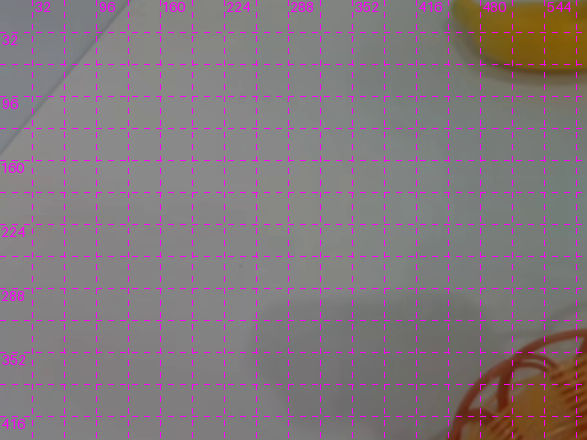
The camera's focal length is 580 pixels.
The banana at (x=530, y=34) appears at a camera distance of 34.3 cm.
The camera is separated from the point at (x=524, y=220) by 29.6 cm.
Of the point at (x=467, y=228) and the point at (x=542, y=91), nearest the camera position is the point at (x=467, y=228).
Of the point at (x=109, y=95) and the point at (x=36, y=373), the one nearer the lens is the point at (x=36, y=373).
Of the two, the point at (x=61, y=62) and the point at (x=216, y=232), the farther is the point at (x=61, y=62).
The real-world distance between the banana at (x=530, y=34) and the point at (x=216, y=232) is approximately 21.4 cm.
